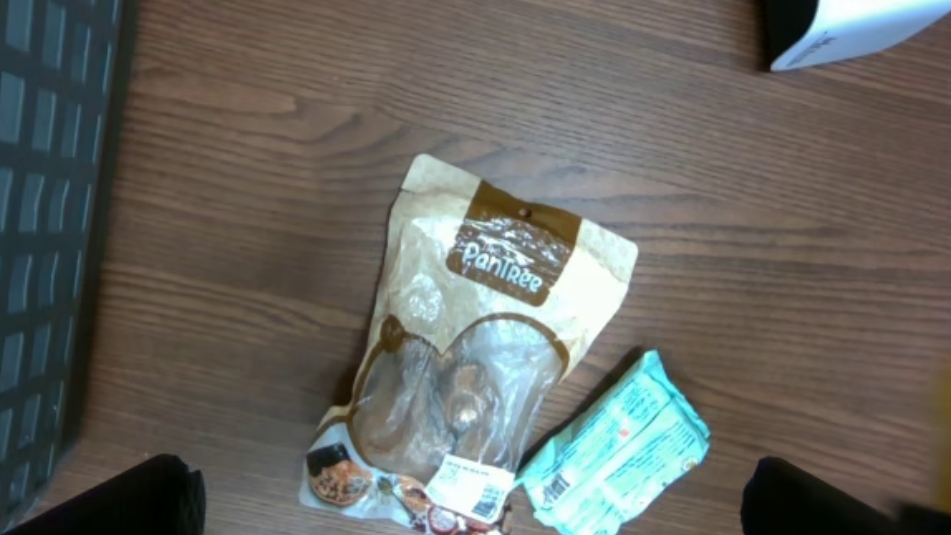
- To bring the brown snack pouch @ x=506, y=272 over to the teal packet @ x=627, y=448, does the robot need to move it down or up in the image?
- down
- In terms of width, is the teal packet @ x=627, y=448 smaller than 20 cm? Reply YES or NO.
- YES
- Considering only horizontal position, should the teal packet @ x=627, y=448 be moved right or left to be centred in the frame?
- left
